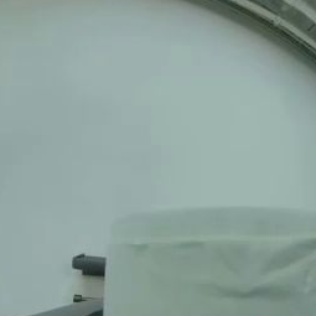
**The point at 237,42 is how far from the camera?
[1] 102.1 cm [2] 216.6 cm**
[1]

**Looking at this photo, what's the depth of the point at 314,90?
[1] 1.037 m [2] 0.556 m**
[1]

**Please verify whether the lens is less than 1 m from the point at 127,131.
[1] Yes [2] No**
[1]

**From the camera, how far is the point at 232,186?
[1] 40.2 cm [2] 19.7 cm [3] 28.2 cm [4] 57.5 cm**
[4]

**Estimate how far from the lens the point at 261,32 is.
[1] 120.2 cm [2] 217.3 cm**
[1]

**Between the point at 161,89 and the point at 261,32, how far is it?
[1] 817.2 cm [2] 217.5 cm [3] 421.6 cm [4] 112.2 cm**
[4]

